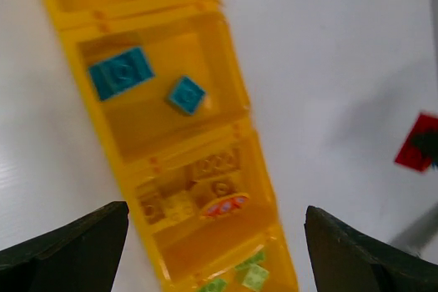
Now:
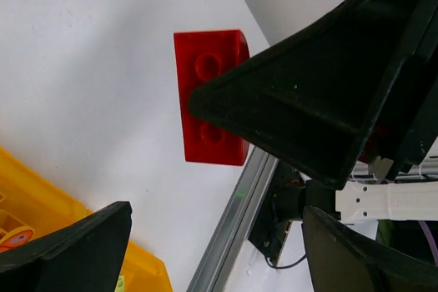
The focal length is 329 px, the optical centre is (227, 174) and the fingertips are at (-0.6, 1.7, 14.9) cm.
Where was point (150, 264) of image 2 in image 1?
[290, 274]
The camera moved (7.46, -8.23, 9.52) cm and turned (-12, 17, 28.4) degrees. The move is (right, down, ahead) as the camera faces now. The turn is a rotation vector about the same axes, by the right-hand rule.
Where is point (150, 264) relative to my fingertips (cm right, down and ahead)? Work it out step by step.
Match in image 1: (290, 274)
Lens distortion: small
Without the rotation = (290, 274) rotated by (12, -17, -28.4) degrees = (216, 187)
Parallax in y = 187 − 264 = -77 px
Pixels from centre = 187 − 174 = 13 px
Depth = (focal length × move down − pixels from centre × move ahead) ÷ parallax = (329 × (-8.23) − 13 × 9.52) ÷ (-77) = (-2707.67 − 123.76) ÷ (-77) = -2831.43 ÷ (-77) = 36.8 cm
Right of the camera = (x − centre x) × depth ÷ focal length = (150 − 227) × 36.8 ÷ 329 = -8.6 cm
Down from the camera = (y − centre y) × depth ÷ focal length = (264 − 174) × 36.8 ÷ 329 = 10.1 cm
From the fingertips = (right, down, depth) − fingertips = (-8.6, 10.1, 36.8) − (-0.6, 1.7, 14.9) = (-8.0, 8.4, 21.9) cm
Between the fingers? no
